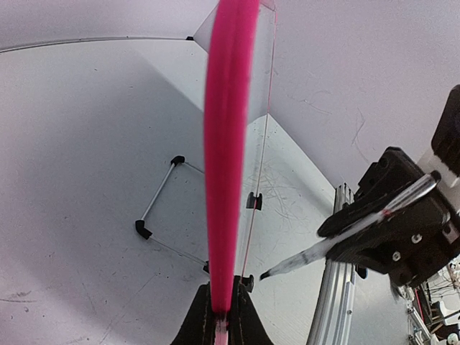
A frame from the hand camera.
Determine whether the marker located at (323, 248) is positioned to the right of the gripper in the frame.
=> Yes.
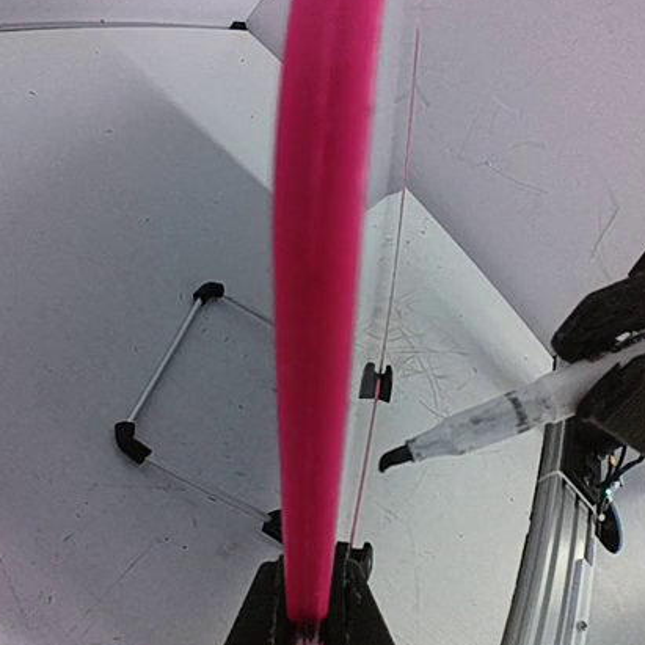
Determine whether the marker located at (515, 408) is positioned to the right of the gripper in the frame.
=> Yes.
